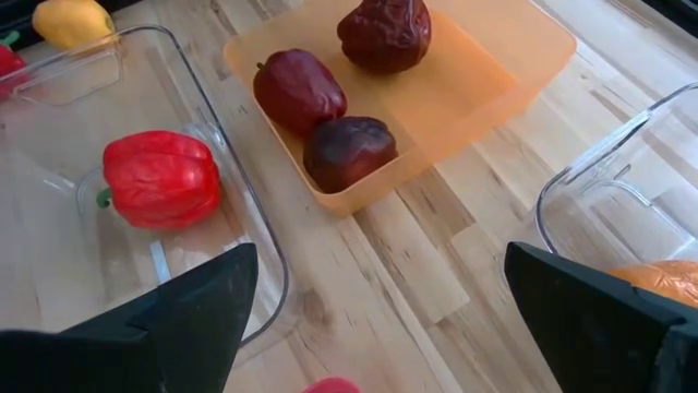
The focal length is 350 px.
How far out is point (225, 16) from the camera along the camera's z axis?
424 mm

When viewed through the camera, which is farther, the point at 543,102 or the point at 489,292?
the point at 543,102

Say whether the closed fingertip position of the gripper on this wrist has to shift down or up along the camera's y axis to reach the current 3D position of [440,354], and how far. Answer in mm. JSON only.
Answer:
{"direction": "down", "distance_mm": 98}

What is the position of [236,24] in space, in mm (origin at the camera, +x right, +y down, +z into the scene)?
(-142, -205, 418)

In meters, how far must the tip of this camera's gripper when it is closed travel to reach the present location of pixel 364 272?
0.19

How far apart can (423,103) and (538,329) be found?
294 millimetres

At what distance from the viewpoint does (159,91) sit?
1.257ft

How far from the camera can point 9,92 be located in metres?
0.39

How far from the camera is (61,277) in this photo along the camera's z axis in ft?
1.00

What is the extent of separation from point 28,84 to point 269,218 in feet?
1.11

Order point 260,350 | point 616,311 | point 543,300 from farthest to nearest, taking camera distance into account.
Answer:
point 260,350
point 543,300
point 616,311

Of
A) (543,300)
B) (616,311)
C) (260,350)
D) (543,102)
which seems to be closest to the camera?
(616,311)

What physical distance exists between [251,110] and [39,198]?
0.22m

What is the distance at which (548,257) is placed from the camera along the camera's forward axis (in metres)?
0.09

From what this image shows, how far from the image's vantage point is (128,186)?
0.827 feet

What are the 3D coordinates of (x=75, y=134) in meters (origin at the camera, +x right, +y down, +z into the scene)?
(-0.292, -0.066, 0.365)

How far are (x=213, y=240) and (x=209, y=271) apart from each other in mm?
244

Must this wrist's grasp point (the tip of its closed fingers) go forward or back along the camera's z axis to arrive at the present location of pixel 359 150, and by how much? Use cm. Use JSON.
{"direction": "forward", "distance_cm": 16.4}

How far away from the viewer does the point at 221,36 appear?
0.41m

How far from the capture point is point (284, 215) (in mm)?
315

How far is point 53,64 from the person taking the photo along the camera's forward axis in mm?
408

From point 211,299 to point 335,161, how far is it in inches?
7.85

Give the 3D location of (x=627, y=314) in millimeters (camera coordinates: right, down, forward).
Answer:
(51, 22, 66)

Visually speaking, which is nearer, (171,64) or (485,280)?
(485,280)

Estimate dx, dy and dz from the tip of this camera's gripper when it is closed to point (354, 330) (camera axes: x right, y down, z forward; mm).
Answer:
(-11, 84, 164)

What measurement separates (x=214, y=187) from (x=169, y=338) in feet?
0.78

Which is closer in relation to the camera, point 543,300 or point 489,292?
point 543,300
